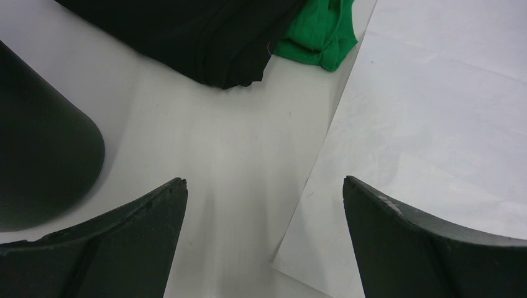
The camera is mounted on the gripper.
Operator: How much more must the gripper move forward for its fingers to be level with the creased white paper sheet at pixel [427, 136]? Measure in inches.
Robot: 2.8
Operator: Lateral offset direction of the creased white paper sheet relative to the TCP: left or right?
Robot: right
